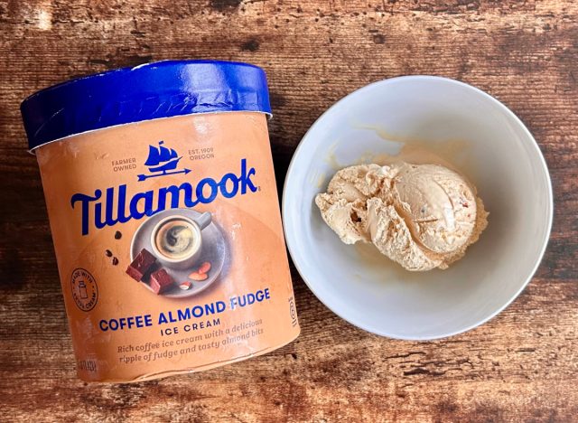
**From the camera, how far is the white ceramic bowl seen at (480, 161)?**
approximately 51.0 cm

